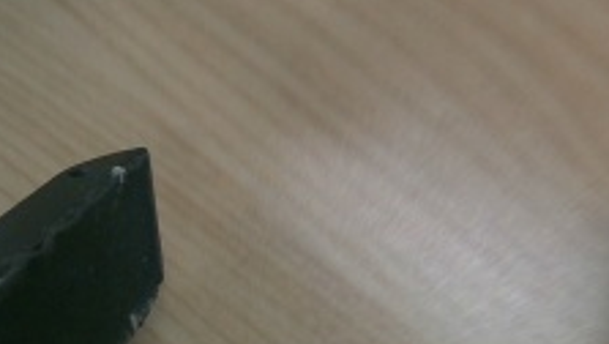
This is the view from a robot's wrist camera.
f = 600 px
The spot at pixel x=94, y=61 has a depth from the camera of 0.130 m.
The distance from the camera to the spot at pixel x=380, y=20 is 0.127 m.
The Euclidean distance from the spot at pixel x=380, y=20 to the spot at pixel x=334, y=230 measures 0.048 m.
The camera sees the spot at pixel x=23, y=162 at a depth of 0.122 m.
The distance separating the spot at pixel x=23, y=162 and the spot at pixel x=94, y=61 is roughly 0.025 m.
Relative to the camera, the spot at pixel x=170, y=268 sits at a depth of 0.111 m.
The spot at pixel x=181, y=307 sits 0.108 m from the camera.
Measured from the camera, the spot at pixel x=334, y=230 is 0.111 m away.
